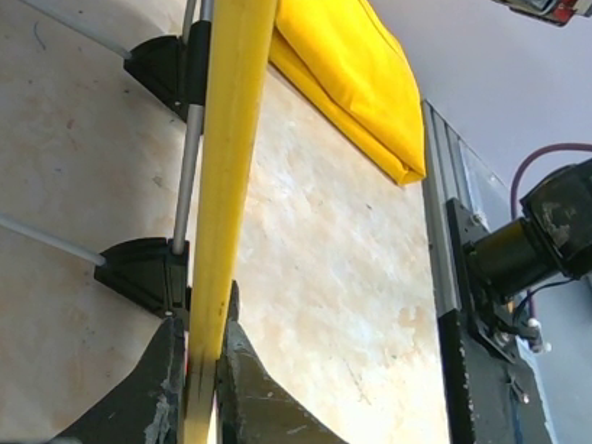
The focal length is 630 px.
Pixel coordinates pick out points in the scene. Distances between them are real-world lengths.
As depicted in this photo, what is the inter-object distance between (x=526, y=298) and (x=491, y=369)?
13.4 centimetres

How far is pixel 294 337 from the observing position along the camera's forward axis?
36.1cm

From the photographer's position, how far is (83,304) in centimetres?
25.6

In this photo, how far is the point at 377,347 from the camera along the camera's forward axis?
429mm

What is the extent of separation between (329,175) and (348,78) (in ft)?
0.337

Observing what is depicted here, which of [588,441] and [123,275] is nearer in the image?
[123,275]

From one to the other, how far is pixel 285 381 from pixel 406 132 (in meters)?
0.361

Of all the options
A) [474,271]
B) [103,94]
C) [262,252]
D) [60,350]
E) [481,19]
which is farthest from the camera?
[481,19]

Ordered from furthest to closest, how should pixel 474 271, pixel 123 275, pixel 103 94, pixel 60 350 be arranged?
pixel 474 271
pixel 103 94
pixel 123 275
pixel 60 350

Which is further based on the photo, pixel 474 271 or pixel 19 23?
pixel 474 271

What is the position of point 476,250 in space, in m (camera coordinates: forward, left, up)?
(0.629, -0.170, -0.029)

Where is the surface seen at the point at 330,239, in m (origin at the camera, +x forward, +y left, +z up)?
(0.462, -0.023, -0.013)

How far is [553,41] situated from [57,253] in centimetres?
72.4

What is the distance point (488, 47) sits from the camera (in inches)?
32.32

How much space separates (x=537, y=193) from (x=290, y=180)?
244 mm

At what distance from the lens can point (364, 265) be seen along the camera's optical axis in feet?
1.573

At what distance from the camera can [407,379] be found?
1.425 ft

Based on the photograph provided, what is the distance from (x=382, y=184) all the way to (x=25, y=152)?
380mm

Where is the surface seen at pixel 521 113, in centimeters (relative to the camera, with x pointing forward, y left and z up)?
(87.6, -28.9, 14.0)

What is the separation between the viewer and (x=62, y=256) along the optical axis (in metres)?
0.261

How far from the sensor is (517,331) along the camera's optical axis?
0.606m

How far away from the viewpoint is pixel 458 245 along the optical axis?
0.627 metres

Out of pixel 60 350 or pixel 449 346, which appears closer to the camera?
pixel 60 350
